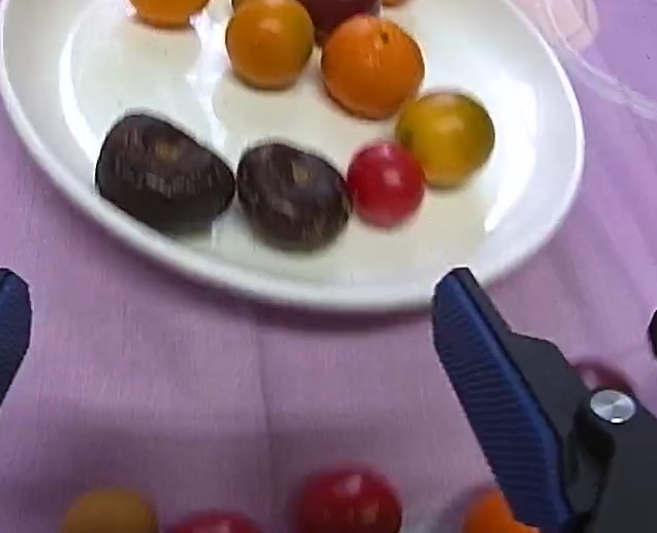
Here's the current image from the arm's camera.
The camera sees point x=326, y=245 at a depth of two hundred sixteen millimetres.
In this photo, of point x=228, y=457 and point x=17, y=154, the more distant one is point x=17, y=154.
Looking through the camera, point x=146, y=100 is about two hundred forty millimetres away.
